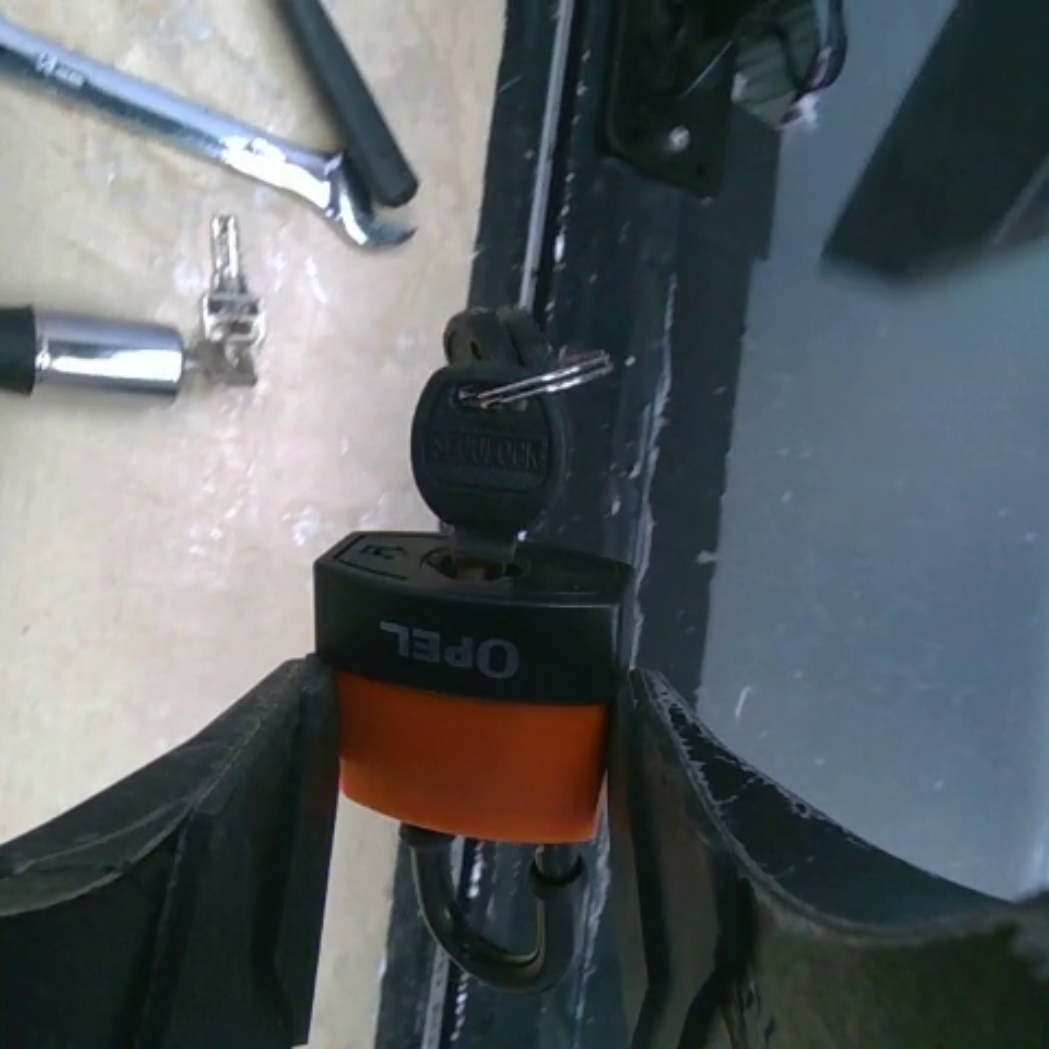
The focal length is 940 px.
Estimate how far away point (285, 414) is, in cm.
31.5
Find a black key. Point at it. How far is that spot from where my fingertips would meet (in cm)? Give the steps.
Where the fingertips would meet: pixel (477, 687), depth ≈ 14.8 cm
Black key: pixel (484, 449), depth ≈ 13.0 cm
Forward = object depth − fingertip depth = 13.0 − 14.8 = -1.8 cm
Right of the fingertips ≈ 0.2 cm
Down from the fingertips ≈ -3.6 cm
Distance = √(forward² + right² + down²) = √((-1.8)² + 0.2² + (-3.6)²) = 4.0 cm
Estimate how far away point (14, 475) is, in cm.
26.5
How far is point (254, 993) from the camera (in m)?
0.10
